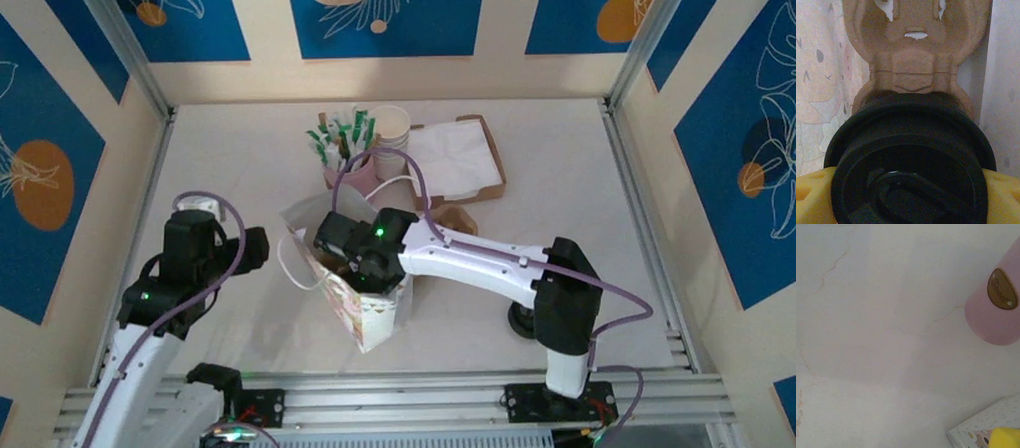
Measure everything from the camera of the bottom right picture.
**How far does the TCP still need to travel forward to reach the level of the pink cup seen at <1011, 295> (meters)? Number only.**
0.206

**Please give the horizontal and the vertical move that line up the jaws with the pink cup seen at <1011, 295>. [meters] Number only. Count right and down as positive.**
(0.151, -0.023)

